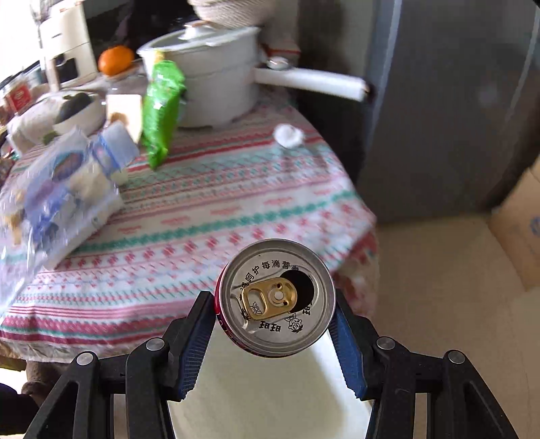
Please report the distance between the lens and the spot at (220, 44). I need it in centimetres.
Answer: ~28.5 centimetres
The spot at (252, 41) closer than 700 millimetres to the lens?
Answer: yes
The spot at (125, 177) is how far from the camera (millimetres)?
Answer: ~315 millimetres
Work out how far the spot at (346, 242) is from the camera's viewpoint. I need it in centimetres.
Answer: ~24.5 centimetres
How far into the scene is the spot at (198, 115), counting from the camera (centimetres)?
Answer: ~37.8 centimetres
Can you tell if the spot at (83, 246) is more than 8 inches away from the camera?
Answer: yes
